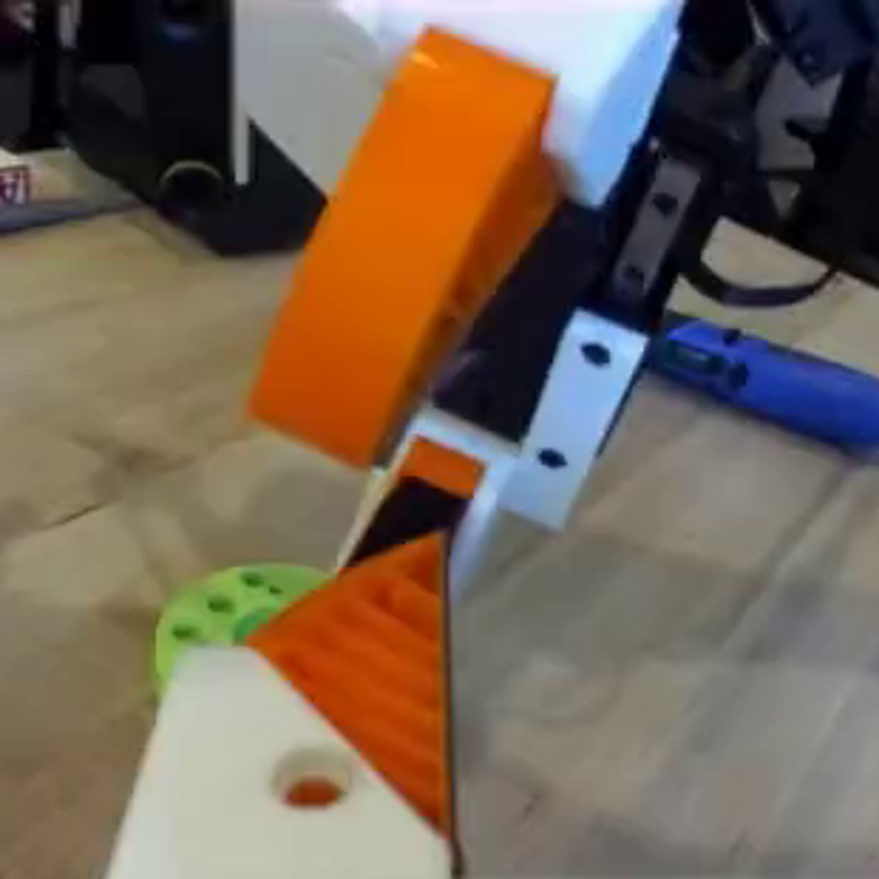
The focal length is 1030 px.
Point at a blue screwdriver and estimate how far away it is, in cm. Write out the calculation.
Pixel: (812, 395)
Opposite edges: (785, 426), (808, 356)
Apparent size = sqrt((808 - 785)^2 + (426 - 356)^2) = 74 px
Physical size: about 4.3 cm
Depth = focal length * physical size / apparent size = 1030 * 4.3 / 74 = 59.9 cm
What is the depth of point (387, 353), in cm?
14.6
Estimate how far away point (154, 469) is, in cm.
44.9
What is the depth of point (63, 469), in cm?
43.4
